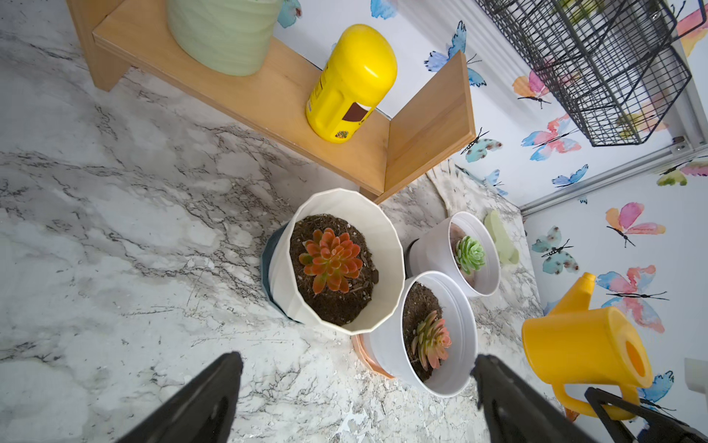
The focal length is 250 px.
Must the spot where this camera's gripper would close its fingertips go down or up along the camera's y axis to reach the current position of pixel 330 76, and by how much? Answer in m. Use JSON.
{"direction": "up", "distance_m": 0.205}

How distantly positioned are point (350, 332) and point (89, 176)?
0.297 meters

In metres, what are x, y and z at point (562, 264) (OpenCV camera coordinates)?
(0.632, 0.111, 0.764)

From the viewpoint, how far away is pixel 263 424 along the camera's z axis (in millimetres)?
267

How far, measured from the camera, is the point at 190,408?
0.236 ft

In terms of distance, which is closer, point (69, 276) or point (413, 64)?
point (69, 276)

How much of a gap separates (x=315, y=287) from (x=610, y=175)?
918 millimetres

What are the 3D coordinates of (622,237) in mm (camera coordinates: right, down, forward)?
(719, 28, 671)

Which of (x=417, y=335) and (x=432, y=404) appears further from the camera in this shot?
(x=432, y=404)

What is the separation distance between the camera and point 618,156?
676 mm

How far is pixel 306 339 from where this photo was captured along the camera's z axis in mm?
321

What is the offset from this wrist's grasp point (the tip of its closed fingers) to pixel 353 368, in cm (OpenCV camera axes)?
(-0.6, 13.4, 24.8)

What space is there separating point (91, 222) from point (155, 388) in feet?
0.529

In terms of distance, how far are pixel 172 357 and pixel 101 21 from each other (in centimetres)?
30.4

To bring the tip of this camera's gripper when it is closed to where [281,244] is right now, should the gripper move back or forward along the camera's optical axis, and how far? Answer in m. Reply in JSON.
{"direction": "forward", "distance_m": 0.135}

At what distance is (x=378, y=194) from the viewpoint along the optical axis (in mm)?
380

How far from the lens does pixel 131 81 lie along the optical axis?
0.978ft

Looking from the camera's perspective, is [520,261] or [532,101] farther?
[520,261]

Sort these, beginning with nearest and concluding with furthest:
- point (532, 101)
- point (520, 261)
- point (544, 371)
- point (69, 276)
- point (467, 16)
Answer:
point (69, 276) → point (544, 371) → point (467, 16) → point (532, 101) → point (520, 261)

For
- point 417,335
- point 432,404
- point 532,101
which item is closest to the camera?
point 417,335

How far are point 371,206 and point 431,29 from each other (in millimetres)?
377

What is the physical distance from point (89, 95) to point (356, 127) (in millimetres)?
297

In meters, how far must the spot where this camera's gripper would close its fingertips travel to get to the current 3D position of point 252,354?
0.237

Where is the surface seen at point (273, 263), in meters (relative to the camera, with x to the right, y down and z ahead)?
(-0.088, 0.037, 0.262)

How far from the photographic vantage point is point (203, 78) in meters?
0.271

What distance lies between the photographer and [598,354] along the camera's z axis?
0.310 metres

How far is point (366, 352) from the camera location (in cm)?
34.4
